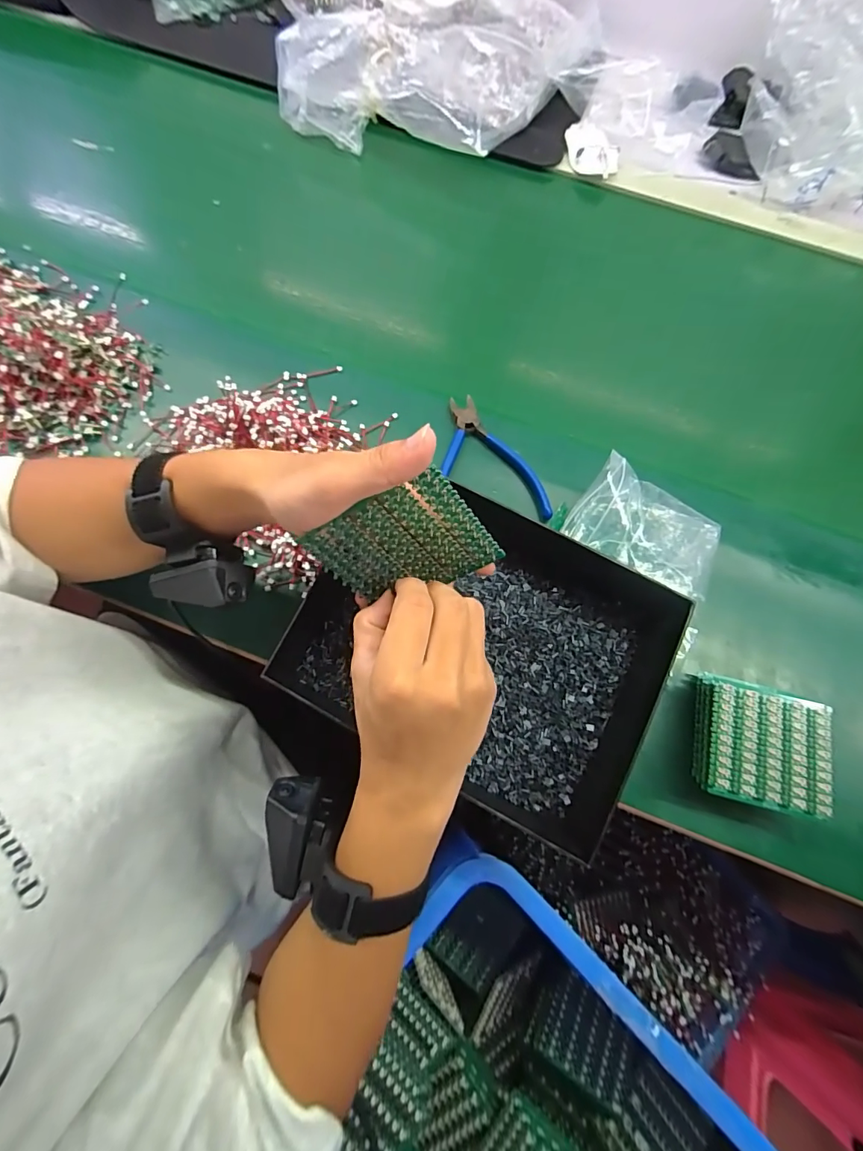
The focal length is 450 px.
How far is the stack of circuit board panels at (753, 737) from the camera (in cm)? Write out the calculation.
Endpoints: (696, 676), (831, 816)
Actual span ≈ 15.0 cm
Span in pixels = sqrt((831 - 696)^2 + (816 - 676)^2) = 194 px
Distance = focal length * actual span / span in pixels = 450 * 15.0 / 194 = 34.8 cm
